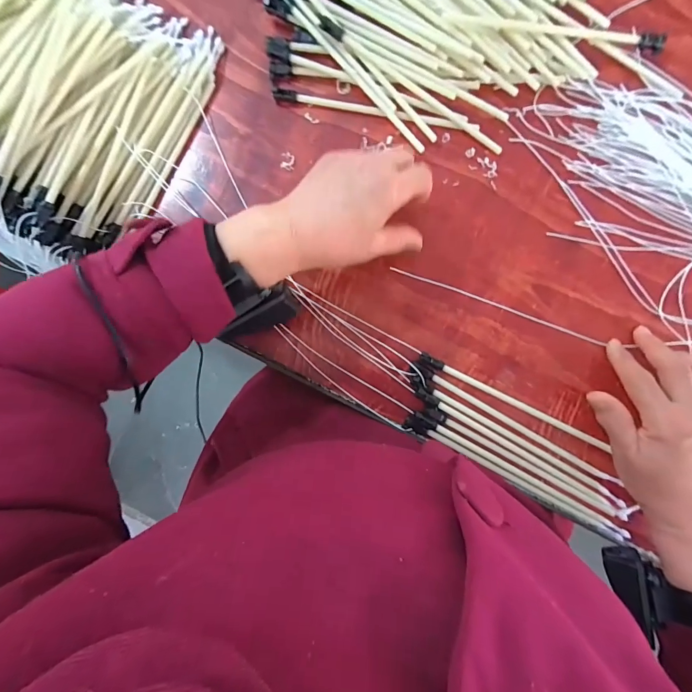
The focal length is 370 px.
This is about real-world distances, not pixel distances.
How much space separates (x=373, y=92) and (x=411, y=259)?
0.158 m

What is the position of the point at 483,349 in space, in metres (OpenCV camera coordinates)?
(0.134, 0.003, 0.356)

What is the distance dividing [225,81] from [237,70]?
0.016m

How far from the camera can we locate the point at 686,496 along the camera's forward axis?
28.0 cm

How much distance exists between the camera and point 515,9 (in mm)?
320

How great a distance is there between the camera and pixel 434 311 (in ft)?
1.160

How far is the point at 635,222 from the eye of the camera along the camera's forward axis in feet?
1.117

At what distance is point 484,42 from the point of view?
32.6 cm

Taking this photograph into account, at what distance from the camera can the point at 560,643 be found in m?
0.160

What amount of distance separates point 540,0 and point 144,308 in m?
0.424

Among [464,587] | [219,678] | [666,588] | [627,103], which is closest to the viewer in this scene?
[219,678]

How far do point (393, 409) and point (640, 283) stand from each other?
25.7 cm

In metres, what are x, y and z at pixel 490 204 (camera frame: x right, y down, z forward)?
(0.138, -0.135, 0.351)

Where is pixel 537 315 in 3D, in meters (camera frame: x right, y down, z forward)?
(0.183, -0.029, 0.350)

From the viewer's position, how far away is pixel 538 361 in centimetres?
35.3

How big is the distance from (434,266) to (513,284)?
7.8 centimetres

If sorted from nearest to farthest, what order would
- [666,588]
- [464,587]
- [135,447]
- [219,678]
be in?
[219,678] < [464,587] < [666,588] < [135,447]

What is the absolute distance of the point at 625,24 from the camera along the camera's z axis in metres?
0.342

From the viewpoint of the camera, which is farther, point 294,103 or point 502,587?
point 294,103

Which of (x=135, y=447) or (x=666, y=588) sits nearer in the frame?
(x=666, y=588)

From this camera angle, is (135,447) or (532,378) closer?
(532,378)

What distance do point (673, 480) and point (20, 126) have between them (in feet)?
1.974

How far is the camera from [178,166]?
365mm
